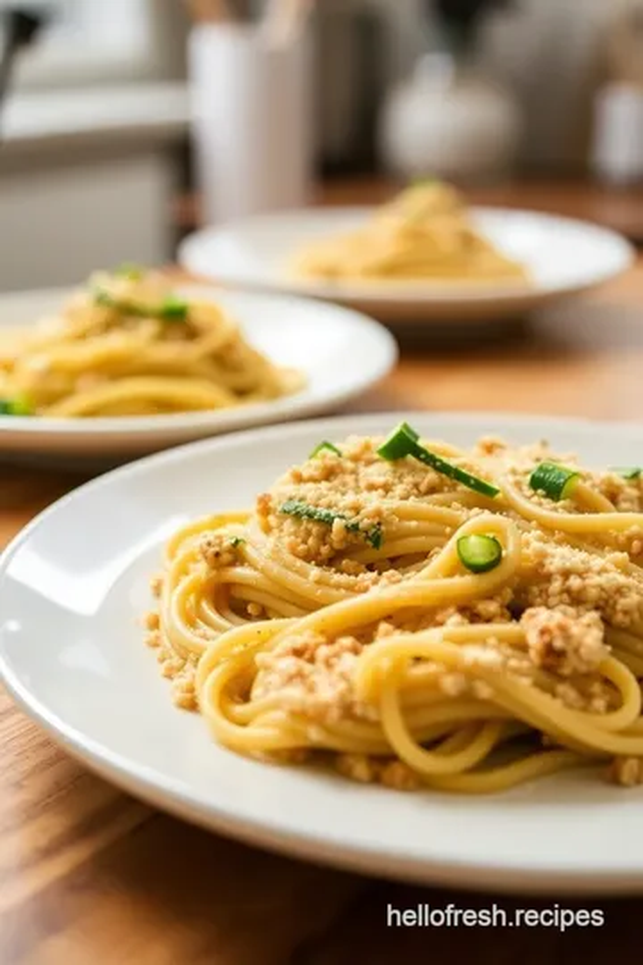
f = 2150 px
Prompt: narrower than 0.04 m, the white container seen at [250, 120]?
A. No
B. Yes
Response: A

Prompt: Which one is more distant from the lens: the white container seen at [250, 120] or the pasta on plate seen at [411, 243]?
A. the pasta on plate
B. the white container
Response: B

